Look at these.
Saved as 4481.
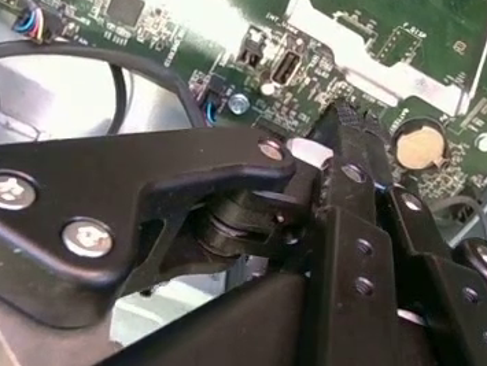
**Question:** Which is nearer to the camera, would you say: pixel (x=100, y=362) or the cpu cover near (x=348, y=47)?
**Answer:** pixel (x=100, y=362)

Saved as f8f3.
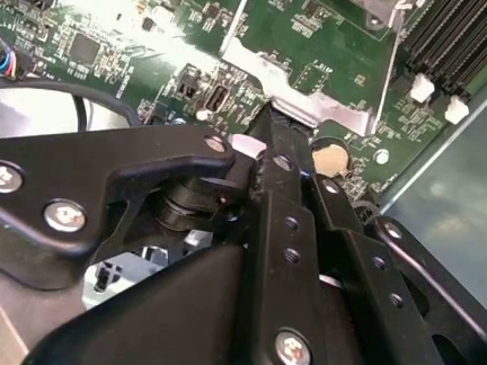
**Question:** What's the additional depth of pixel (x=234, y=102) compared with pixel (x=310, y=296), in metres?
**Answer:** 0.129

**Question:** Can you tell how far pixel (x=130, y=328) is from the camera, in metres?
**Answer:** 0.062

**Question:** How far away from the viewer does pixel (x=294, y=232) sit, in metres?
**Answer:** 0.090

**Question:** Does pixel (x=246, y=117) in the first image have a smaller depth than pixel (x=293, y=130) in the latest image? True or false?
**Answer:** False

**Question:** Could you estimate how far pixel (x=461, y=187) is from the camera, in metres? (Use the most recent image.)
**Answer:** 0.194

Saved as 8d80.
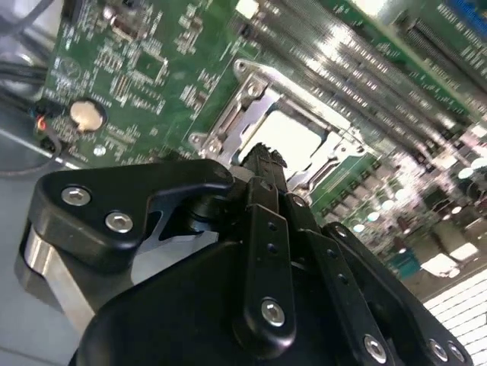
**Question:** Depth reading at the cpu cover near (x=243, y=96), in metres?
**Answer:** 0.178

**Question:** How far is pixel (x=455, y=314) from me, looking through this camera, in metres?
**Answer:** 0.210

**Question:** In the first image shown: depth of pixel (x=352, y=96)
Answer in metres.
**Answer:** 0.207

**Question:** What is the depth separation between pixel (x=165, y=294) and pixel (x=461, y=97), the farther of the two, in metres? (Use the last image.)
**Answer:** 0.114

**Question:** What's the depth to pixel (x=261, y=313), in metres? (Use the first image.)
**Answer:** 0.077

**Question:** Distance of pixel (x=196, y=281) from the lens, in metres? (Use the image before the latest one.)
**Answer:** 0.075

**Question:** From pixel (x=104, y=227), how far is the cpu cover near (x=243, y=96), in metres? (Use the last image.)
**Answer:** 0.130

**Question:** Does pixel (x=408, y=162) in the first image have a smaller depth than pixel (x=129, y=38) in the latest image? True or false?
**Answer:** False

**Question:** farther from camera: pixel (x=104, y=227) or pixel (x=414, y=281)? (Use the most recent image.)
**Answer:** pixel (x=414, y=281)

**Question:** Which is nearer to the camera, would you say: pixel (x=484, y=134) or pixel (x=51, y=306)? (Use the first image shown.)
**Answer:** pixel (x=51, y=306)

